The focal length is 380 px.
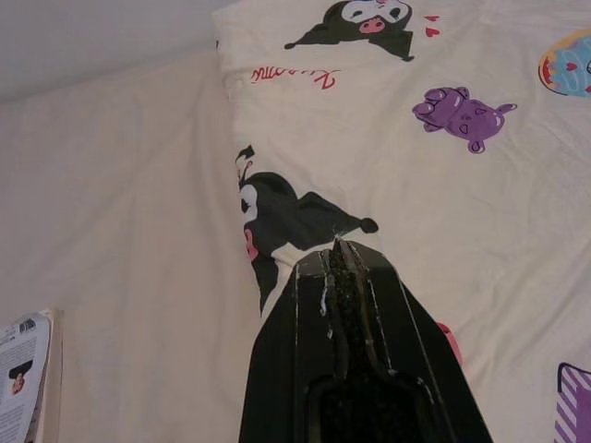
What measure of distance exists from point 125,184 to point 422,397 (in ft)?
1.829

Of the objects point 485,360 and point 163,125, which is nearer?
point 485,360

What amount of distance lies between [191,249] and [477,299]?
0.989ft

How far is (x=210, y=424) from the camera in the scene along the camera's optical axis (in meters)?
0.322

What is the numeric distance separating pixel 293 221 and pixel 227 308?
111 mm

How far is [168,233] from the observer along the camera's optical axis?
0.462 metres

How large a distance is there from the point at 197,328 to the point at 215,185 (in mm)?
188

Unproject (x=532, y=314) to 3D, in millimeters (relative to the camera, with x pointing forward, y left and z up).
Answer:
(272, -165, -66)

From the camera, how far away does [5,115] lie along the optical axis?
0.770 meters

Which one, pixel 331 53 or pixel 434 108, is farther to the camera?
pixel 331 53

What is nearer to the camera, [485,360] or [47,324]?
[485,360]

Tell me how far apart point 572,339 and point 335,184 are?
0.225 m

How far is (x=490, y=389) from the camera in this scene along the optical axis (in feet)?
0.824

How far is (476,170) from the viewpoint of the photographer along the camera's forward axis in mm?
358

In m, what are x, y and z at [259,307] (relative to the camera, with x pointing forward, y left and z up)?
(0.371, 0.041, -0.083)

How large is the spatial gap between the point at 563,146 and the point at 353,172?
199 mm

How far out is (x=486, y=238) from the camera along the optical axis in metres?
0.313

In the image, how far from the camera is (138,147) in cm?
58.6

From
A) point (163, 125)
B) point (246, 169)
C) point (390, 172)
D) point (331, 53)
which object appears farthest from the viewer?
point (163, 125)

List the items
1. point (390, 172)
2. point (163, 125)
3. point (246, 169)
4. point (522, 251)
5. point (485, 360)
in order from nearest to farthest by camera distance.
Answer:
point (485, 360), point (522, 251), point (390, 172), point (246, 169), point (163, 125)

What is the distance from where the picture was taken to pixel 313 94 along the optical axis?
1.554 ft

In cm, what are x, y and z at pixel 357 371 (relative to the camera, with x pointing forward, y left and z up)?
(6.4, -0.9, -2.5)

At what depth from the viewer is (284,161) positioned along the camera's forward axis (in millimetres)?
413
